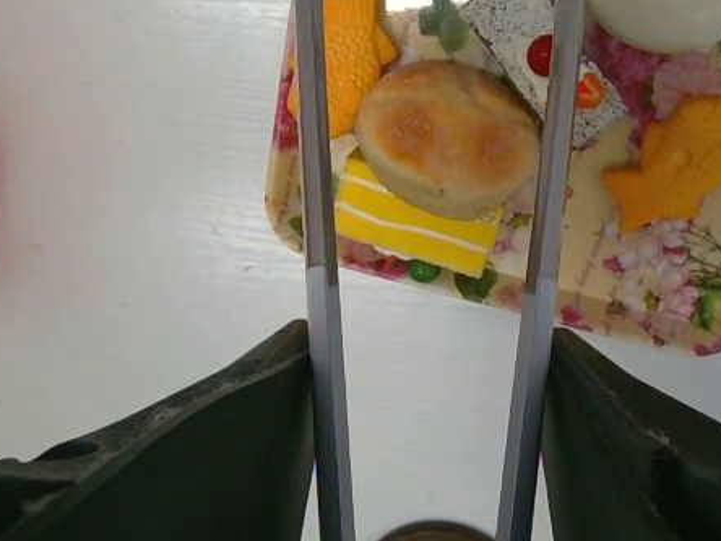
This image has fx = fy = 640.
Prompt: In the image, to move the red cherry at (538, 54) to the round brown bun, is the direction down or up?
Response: down

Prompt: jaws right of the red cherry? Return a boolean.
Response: False

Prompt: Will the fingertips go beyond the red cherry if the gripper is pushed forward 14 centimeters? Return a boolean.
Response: True

